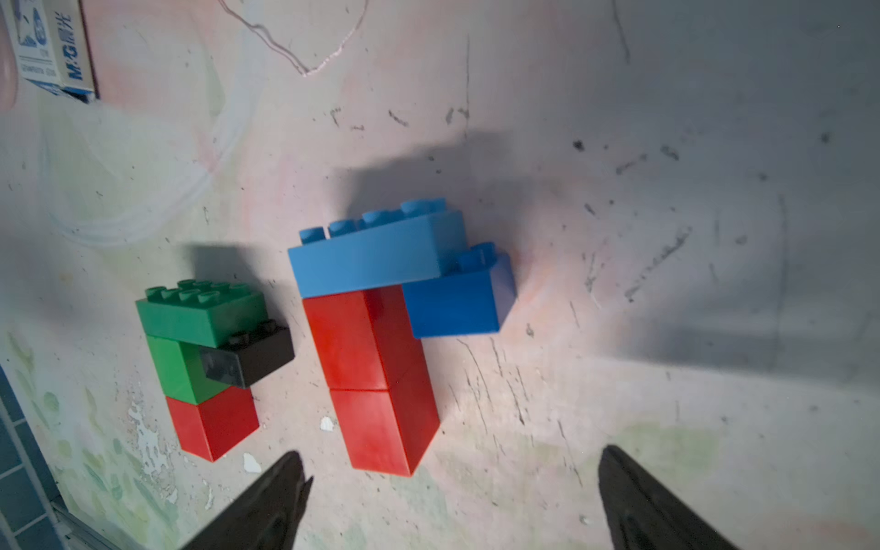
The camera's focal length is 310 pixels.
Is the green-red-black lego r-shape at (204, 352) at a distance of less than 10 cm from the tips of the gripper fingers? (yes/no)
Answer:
no
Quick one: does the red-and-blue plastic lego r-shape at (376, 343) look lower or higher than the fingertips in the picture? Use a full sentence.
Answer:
In the picture, the red-and-blue plastic lego r-shape at (376, 343) appears higher than the fingertips.
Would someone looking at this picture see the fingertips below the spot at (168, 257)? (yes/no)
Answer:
Yes.
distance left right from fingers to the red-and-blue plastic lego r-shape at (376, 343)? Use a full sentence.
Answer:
I need to move sideways to line up with the red-and-blue plastic lego r-shape at (376, 343), and the move is 2.7 cm to the left.
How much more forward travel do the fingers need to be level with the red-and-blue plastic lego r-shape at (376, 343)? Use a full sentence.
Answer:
Along the gripper's pointing direction, the red-and-blue plastic lego r-shape at (376, 343) lies ahead of the fingertips by 3.5 cm.
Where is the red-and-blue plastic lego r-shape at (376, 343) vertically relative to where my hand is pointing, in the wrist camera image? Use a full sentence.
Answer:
Relative to where the jaws point in the wrist view, the red-and-blue plastic lego r-shape at (376, 343) is 1.5 cm up.
